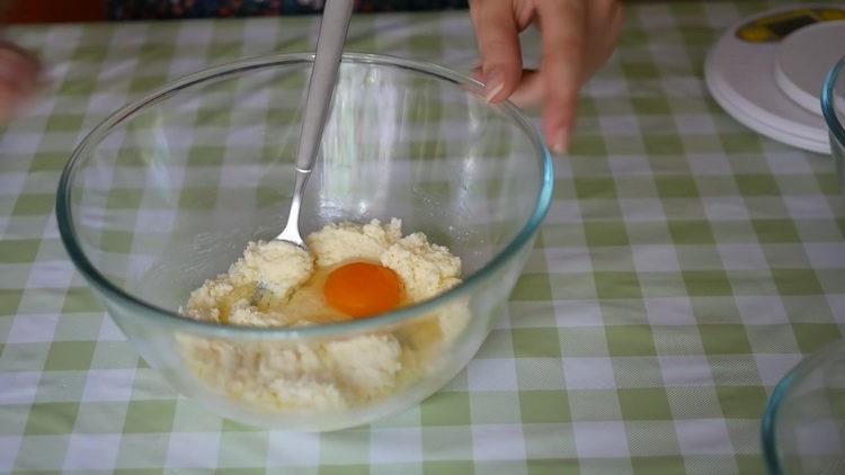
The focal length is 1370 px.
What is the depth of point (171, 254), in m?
0.744
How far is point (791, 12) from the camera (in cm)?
92.0
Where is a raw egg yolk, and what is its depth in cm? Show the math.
Location: (363, 288)
Edges: (322, 287), (401, 289)
Size in pixels = √((401 − 322)² + (289 − 287)²) = 79 px
True size ≈ 4.0 cm
Distance = focal length × true size ÷ size in pixels = 1370 × 4.0 ÷ 79 = 69.4 cm
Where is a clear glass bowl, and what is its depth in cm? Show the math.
Location: (242, 189)
Edges: (63, 240), (550, 193)
Size in pixels = √((550 − 63)² + (240 − 193)²) = 489 px
True size ≈ 26.7 cm
Distance = focal length × true size ÷ size in pixels = 1370 × 26.7 ÷ 489 = 74.8 cm
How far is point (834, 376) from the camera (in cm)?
64.0
